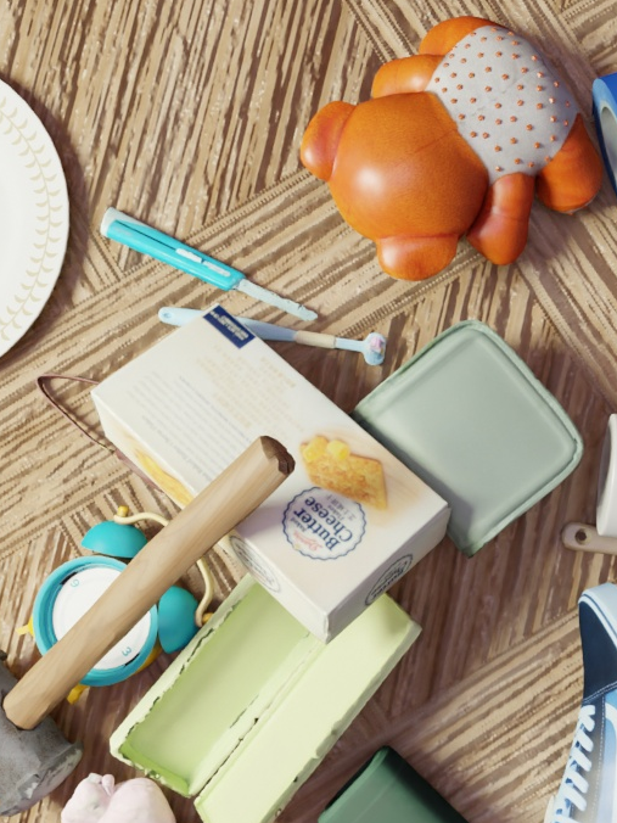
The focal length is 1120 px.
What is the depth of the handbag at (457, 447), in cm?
72.1
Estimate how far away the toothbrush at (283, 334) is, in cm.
75.4
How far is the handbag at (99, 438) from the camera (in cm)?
74.8
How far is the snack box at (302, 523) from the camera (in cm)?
68.9
